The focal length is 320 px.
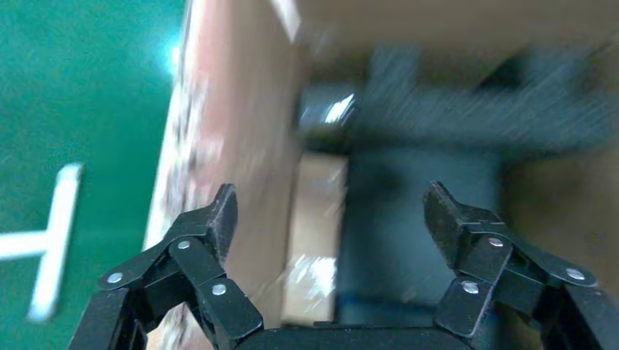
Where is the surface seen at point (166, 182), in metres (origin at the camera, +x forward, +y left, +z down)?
(0.171, 0.077, 0.002)

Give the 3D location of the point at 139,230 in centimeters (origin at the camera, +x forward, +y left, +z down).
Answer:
(37.0, 19.9, 6.1)

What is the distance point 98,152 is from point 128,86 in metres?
0.087

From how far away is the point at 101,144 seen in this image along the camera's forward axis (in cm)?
37.9

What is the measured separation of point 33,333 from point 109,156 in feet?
0.759

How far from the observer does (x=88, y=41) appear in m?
0.386

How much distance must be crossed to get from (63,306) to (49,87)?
10.56 inches

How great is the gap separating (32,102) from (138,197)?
0.615 ft

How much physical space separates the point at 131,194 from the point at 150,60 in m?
0.161

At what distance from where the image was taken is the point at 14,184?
1.277ft

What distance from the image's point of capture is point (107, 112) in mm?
380

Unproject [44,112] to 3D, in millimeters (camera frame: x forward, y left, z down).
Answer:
(389, 328, -82)

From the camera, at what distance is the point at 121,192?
14.71 inches

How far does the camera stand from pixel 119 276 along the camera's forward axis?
9.8cm

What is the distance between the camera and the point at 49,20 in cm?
39.4

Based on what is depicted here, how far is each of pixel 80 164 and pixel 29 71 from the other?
0.139 m

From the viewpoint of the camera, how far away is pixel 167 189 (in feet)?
0.561

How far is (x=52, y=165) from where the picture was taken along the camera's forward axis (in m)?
0.385
